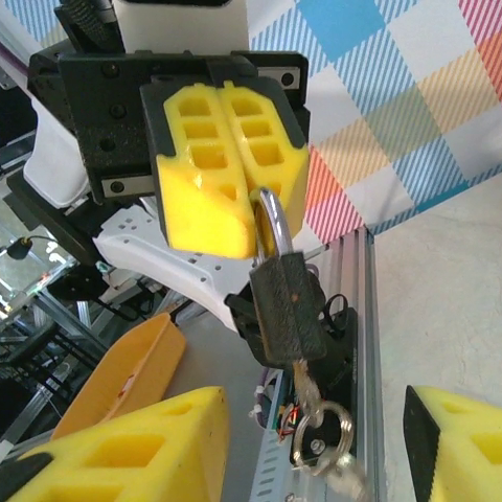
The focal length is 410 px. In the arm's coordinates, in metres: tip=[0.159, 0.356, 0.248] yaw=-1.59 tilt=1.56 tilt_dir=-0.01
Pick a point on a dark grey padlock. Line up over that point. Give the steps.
Dark grey padlock: at (286, 305)
Where the gripper would land: below the picture
Gap right in the picture: about 0.000 m
Gap up in the picture: about 0.023 m
Picture right, in the arm's axes = (cos(yaw), sin(yaw)) = (cos(-1.59), sin(-1.59)) = (-0.019, -1.000)
Picture up, in the arm's axes = (-sin(yaw), cos(yaw)) = (1.000, -0.019)
Move = gap right * picture right + gap up * picture up = 0.000 * (-0.019, -1.000) + 0.023 * (1.000, -0.019) = (0.023, 0.000) m
Goal = tip + move = (0.159, 0.356) + (0.023, 0.000) = (0.182, 0.356) m
Length of the move = sqrt(0.023^2 + 0.000^2) = 0.023 m
Lined up before the move (within 0.02 m)? 0.023 >= 0.02, so no
